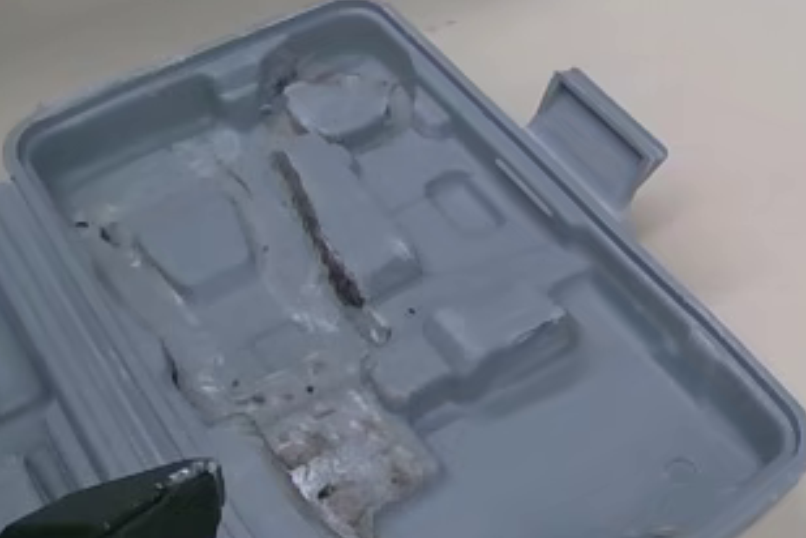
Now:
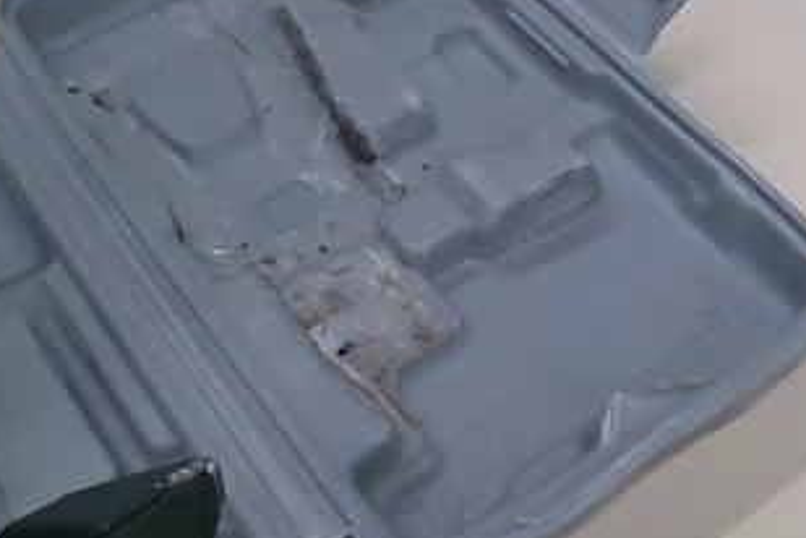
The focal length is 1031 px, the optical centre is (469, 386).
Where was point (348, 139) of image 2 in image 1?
[338, 283]
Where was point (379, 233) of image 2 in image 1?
[363, 377]
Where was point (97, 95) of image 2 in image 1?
[105, 230]
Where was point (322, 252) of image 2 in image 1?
[308, 391]
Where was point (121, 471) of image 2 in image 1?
out of view
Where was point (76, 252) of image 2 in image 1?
[73, 393]
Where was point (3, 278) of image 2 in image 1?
[5, 410]
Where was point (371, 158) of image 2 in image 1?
[359, 301]
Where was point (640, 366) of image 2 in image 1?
[607, 517]
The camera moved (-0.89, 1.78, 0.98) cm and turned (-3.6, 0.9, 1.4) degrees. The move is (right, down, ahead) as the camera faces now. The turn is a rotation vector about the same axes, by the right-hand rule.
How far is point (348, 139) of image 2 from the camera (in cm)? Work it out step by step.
In image 1: (338, 283)
Lens distortion: small
Without the rotation = (338, 283) rotated by (3.6, -0.9, -1.4) degrees = (317, 220)
Parallax in y = 220 - 139 = 81 px
Pixels from centre = 220 - 386 = -166 px
Depth = (focal length * move down - pixels from centre * move ahead) / parallax = (1031 * 1.78 - (-166) * 0.98) / 81 = (1835.18 - (-162.68)) / 81 = 1997.86 / 81 = 24.7 cm
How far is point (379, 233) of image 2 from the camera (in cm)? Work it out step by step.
In image 1: (363, 377)
Lens distortion: small
Without the rotation = (363, 377) rotated by (3.6, -0.9, -1.4) degrees = (345, 315)
Parallax in y = 315 - 233 = 82 px
Pixels from centre = 315 - 386 = -71 px
Depth = (focal length * move down - pixels from centre * move ahead) / parallax = (1031 * 1.78 - (-71) * 0.98) / 82 = (1835.18 - (-69.58)) / 82 = 1904.76 / 82 = 23.2 cm
